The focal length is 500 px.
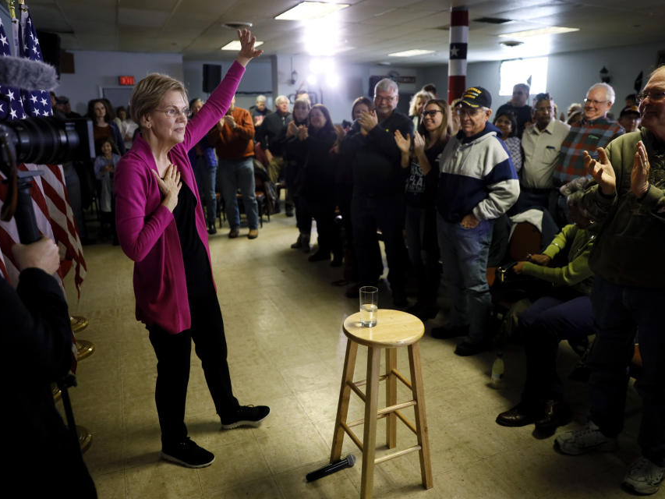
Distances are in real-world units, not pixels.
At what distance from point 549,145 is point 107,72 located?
1008 cm

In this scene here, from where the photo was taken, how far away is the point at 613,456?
82.1 inches

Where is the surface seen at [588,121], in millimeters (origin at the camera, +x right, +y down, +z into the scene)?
(1936, -968, 3684)

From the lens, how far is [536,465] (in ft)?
6.71

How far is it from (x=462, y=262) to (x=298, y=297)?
158 centimetres

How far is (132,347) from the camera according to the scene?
3.20 meters

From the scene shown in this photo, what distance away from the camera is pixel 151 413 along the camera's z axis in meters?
2.50

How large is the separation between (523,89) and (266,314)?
434 cm

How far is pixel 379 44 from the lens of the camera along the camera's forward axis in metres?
9.71

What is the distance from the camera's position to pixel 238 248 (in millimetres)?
5521

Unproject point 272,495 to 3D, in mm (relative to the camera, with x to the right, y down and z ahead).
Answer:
(-232, 956, 1931)

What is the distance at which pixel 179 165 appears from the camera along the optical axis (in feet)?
6.26

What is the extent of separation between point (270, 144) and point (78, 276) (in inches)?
117

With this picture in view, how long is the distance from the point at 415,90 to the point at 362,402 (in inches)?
545

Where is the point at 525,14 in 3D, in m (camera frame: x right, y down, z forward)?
(2.64, -3.22, 6.72)

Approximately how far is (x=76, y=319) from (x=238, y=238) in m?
2.84

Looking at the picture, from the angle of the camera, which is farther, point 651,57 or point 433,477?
point 651,57

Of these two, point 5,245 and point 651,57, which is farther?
point 651,57

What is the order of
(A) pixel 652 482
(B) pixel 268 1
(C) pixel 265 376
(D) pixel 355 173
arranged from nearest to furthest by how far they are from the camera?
(A) pixel 652 482 < (C) pixel 265 376 < (D) pixel 355 173 < (B) pixel 268 1

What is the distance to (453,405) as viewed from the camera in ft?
8.14

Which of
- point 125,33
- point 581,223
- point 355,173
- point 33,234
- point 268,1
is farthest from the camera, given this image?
point 125,33

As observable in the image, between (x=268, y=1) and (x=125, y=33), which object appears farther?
(x=125, y=33)

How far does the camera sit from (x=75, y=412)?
2.52 meters
